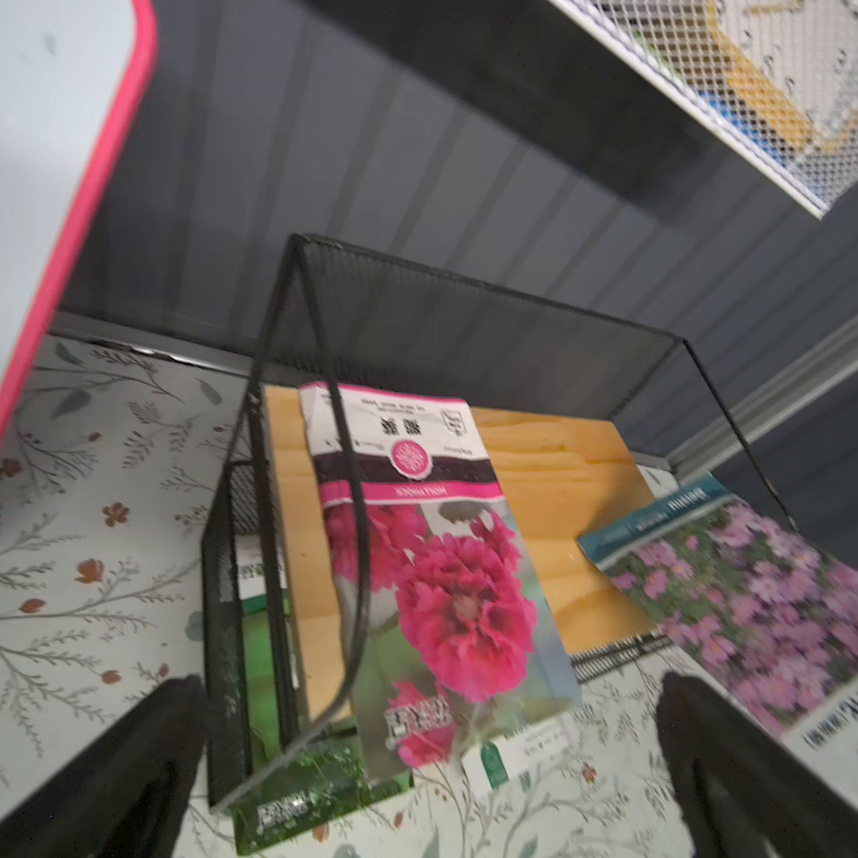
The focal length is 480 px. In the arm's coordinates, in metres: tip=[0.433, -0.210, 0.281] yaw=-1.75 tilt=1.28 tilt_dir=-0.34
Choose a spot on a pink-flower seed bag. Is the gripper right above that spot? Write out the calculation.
Pink-flower seed bag: at (453, 595)
Going straight down, the gripper lands at: (199, 849)
Offset right in the image ≈ 0.063 m
Offset up in the image ≈ 0.075 m
Image right, in the arm's axes = (cos(yaw), sin(yaw)) = (cos(-1.75), sin(-1.75)) = (-0.178, -0.984)
Image up, in the arm's axes = (-sin(yaw), cos(yaw)) = (0.984, -0.178)
Move = offset right × image right + offset up × image up = 0.063 × (-0.178, -0.984) + 0.075 × (0.984, -0.178) = (0.063, -0.075) m
New position = tip + move = (0.433, -0.210) + (0.063, -0.075) = (0.496, -0.285) m
Length of the move = √(0.063² + (-0.075)²) = 0.098 m
Lined up (within 0.02 m)? 0.098 ≥ 0.02, so no
